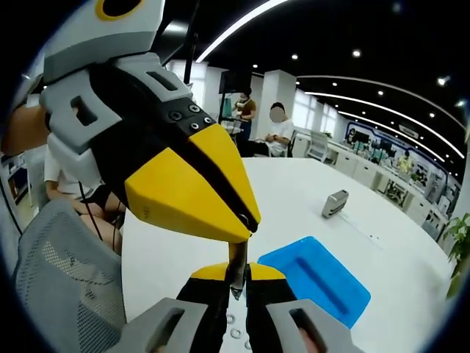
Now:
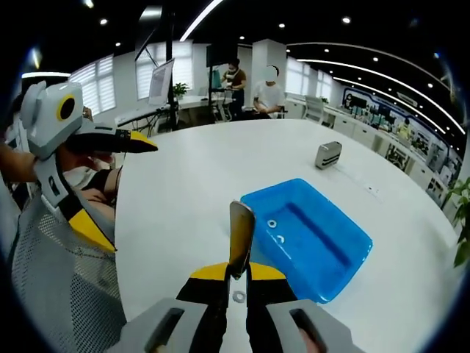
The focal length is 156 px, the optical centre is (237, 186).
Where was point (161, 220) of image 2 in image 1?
[173, 267]
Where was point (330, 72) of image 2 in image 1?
[336, 106]
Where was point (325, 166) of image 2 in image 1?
[331, 216]
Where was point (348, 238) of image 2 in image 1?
[349, 291]
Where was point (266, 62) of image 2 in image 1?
[276, 94]
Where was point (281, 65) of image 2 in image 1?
[290, 97]
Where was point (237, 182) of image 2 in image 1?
hidden
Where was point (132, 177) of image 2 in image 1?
hidden
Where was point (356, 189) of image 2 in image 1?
[358, 238]
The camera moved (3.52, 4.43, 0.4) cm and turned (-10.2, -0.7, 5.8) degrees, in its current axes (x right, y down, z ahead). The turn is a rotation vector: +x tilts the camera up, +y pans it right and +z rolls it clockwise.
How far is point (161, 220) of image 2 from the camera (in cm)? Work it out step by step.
Same point in image 1: (173, 267)
Lens distortion: too large to triangulate
Depth by eye ≈ 23.3 cm
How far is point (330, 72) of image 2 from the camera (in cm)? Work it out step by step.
Same point in image 1: (336, 106)
Lens distortion: too large to triangulate
Depth by eye ≈ 383.0 cm
